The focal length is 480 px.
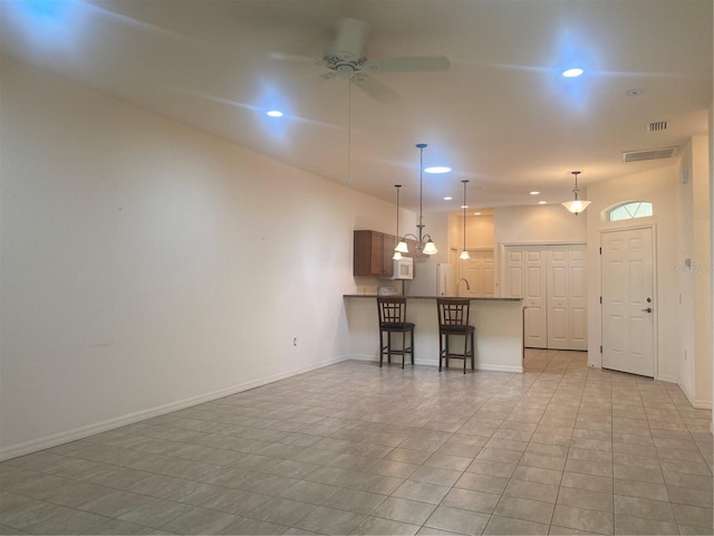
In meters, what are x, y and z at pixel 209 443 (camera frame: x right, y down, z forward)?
(-1.10, 1.31, 3.54)

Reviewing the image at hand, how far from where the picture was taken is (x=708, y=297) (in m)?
4.63

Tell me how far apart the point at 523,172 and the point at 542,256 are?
3.12m

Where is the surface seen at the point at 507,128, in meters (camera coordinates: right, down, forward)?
(1.44, -1.33, 4.55)

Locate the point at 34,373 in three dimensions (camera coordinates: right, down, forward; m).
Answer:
(-2.28, 0.74, 3.35)

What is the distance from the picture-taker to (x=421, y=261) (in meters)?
10.3

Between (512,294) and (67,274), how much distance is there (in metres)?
7.58

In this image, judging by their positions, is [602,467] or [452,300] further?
[452,300]

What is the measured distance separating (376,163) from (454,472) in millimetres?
3961

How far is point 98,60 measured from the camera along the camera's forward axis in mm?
3252

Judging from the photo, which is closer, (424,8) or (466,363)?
(424,8)

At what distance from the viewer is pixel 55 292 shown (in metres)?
3.50

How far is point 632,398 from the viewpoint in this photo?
16.6 feet

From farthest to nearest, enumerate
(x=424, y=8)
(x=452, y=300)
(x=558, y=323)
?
(x=558, y=323) → (x=452, y=300) → (x=424, y=8)

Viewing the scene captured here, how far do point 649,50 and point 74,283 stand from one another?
14.2 feet

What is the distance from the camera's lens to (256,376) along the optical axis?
546 cm

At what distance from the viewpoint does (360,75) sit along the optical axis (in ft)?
10.8

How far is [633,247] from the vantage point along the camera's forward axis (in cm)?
640

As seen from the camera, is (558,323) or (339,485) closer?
(339,485)

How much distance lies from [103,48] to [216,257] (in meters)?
2.28

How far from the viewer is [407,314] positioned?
7.16 m

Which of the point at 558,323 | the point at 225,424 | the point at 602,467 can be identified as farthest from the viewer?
the point at 558,323

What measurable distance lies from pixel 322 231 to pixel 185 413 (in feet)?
10.8
